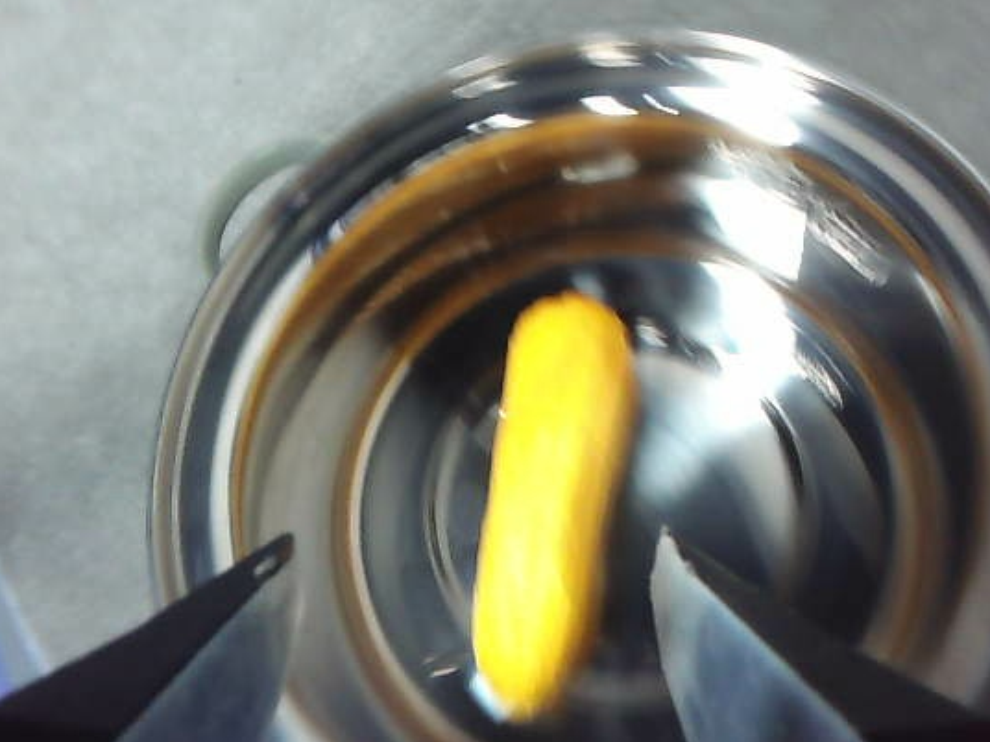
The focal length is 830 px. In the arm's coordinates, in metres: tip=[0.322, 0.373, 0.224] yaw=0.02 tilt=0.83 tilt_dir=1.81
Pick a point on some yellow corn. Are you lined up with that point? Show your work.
Yellow corn: at (555, 490)
Going straight down, the gripper lands at: (572, 663)
Gap right in the picture ≈ -0.001 m
Gap up in the picture ≈ 0.048 m
Picture right, in the arm's axes = (cos(yaw), sin(yaw)) = (cos(0.02), sin(0.02)) = (1.000, 0.020)
Picture up, in the arm's axes = (-sin(yaw), cos(yaw)) = (-0.020, 1.000)
Move = gap right · picture right + gap up · picture up = -0.001 · (1.000, 0.020) + 0.048 · (-0.020, 1.000) = (-0.002, 0.048) m
New position = tip + move = (0.322, 0.373) + (-0.002, 0.048) = (0.320, 0.421) m
Length of the move = √((-0.002)² + 0.048²) = 0.048 m
Lined up (within 0.02 m)? 0.048 ≥ 0.02, so no
